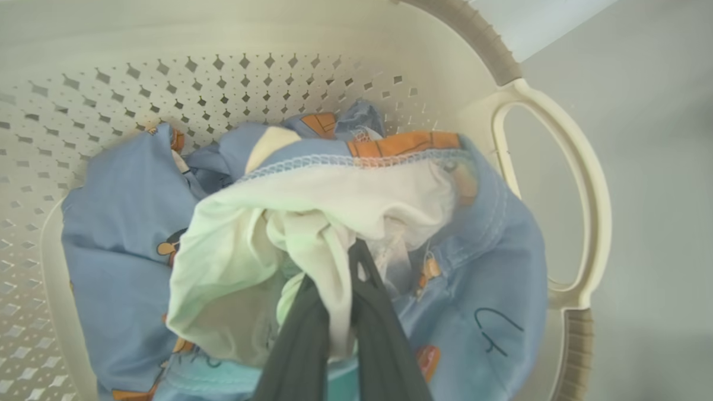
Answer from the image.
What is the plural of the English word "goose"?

The plural of "goose" is "geese".

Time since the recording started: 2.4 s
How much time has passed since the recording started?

2.4 seconds have passed since the recording started.

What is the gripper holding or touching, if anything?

A piece of white cloth

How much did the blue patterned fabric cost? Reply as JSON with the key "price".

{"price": "can't tell from the photo"}

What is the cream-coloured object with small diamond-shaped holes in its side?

It is a plastic laundry basket.

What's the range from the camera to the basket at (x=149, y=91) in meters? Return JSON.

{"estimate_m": 0.116}

